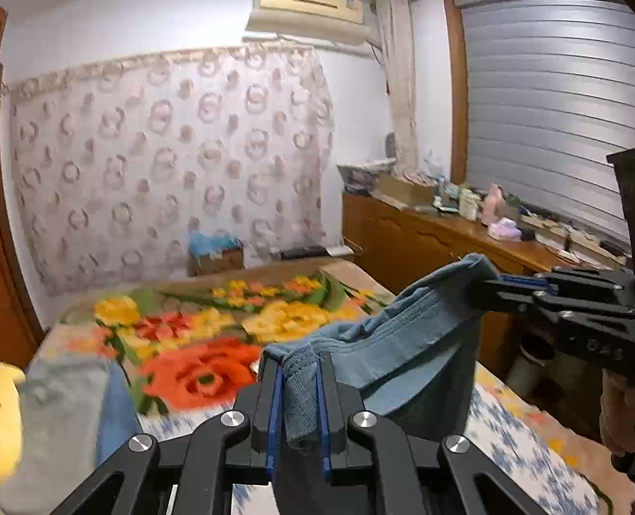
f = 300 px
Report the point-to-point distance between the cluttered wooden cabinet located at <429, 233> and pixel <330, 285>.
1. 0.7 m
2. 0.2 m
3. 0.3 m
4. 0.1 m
1
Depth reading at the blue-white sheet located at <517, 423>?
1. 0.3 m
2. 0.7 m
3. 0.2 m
1
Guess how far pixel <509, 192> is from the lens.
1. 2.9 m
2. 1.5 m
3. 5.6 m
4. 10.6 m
2
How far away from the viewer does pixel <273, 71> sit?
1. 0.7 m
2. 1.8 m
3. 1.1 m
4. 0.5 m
2
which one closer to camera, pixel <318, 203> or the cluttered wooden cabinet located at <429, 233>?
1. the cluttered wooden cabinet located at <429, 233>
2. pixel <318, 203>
1
